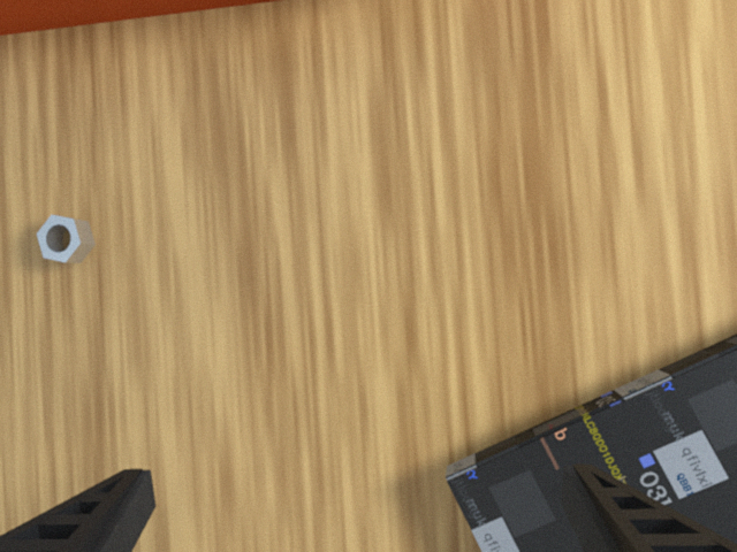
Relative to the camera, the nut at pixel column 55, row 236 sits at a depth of 214 mm.
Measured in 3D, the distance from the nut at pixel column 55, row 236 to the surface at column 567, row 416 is 190 mm.
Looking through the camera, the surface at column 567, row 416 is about 177 mm away.
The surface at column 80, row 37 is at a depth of 218 mm.
